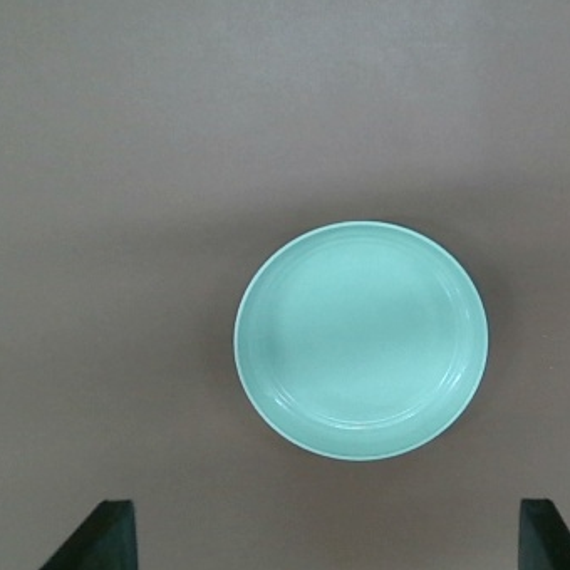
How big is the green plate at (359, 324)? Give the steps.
Actual size ≈ 19.7 cm
Opposite edges: (235, 341), (487, 341)
Apparent size = 487 - 235 = 252 px
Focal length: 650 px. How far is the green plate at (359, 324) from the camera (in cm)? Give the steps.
Depth = focal length * actual size / apparent size = 650 * 19.7 / 252 = 50.8 cm
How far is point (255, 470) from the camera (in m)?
0.558
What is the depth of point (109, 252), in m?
0.508
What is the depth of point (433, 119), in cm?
49.6
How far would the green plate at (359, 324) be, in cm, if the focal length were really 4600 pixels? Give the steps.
Depth = focal length * actual size / apparent size = 4600 * 19.7 / 252 = 359.6 cm
